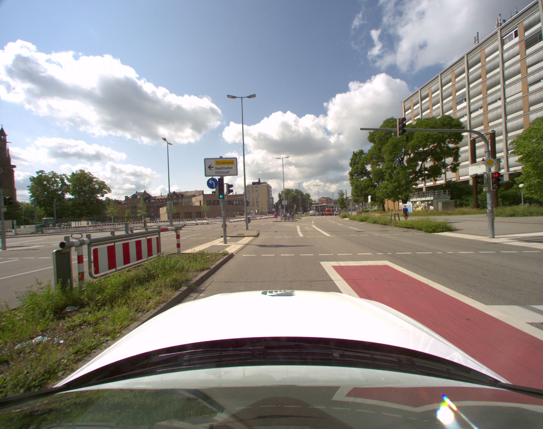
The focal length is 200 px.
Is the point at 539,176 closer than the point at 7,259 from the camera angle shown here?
No

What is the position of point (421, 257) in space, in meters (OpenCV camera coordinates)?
(4.68, 1.40, 6.50)

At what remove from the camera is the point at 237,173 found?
1079 centimetres

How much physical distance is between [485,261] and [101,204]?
101373 millimetres

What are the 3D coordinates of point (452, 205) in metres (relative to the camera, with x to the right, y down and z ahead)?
(24.99, -1.12, 28.66)

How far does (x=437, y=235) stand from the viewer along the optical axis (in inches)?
474

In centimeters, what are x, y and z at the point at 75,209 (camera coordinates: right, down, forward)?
(-6926, -134, 7052)

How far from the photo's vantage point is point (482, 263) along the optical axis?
18.5ft

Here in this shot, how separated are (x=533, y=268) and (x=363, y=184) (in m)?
42.0

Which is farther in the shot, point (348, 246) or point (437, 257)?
point (348, 246)

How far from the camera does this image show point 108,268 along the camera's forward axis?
4337 millimetres

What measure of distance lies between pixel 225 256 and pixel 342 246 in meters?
5.16

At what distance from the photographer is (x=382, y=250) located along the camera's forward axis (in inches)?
311

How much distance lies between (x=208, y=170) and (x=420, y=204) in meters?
34.3

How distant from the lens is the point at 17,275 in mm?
5650

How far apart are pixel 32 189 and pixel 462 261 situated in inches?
4186

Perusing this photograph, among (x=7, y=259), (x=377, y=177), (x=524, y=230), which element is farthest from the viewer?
(x=377, y=177)

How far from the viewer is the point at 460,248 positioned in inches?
309

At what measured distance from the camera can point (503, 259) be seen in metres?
6.04

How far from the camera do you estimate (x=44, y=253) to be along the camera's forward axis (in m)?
9.63

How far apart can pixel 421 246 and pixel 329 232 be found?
7.19 metres

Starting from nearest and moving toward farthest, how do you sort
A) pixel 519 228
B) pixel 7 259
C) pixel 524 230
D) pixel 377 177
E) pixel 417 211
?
pixel 7 259
pixel 524 230
pixel 519 228
pixel 417 211
pixel 377 177

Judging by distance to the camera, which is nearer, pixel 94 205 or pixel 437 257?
pixel 437 257
